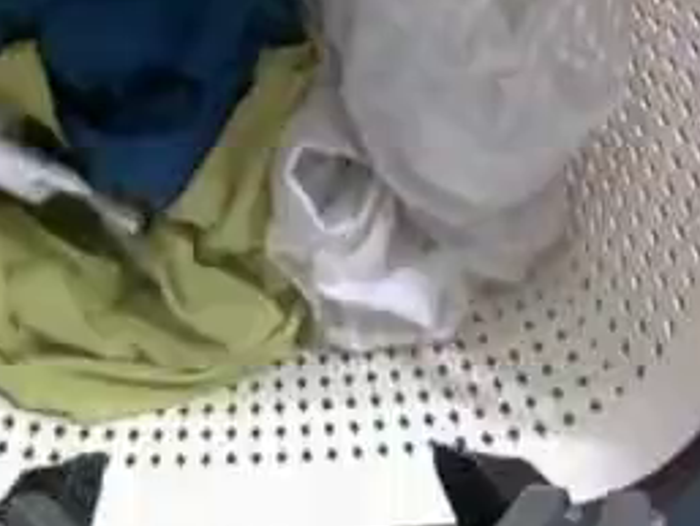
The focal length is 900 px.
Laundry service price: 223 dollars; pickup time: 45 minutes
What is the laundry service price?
The laundry service price is 223 dollars.
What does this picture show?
It shows several crumpled pieces of fabric lying inside a container dotted with small holes, with dark gripper parts at the bottom edge.
900mm: is pixel (x=172, y=134) farther than that from the camera? Reply YES or NO.
NO.
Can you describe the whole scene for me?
Crumpled cloth in yellow-green, dark blue and pale grey lies in a white container with rows of small holes. The fabric fills the left and upper middle of the view, while the curved side of the container rises on the right. Dark gripper parts poke in at the bottom corners.
How far off is the basket at pixel (x=592, y=301) from whoever took this picture? Tell me briefly.
483mm from the camera.
how far away is the basket at pixel (x=592, y=301) from pixel (x=162, y=355)
Tell me briefly.
Somewhere around 227mm.
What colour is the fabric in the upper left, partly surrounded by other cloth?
It is dark blue.
